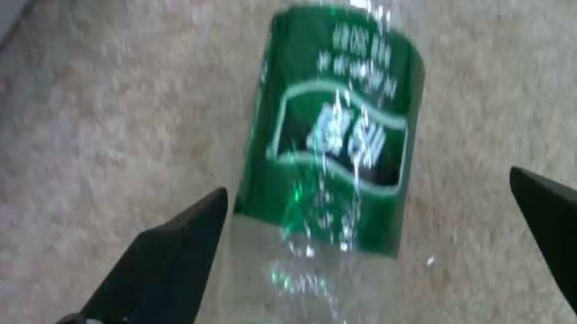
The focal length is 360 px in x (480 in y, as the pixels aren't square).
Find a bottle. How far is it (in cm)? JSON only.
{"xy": [306, 280], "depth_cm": 10.0}
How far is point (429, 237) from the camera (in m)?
0.160
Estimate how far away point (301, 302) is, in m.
0.101
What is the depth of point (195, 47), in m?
0.157
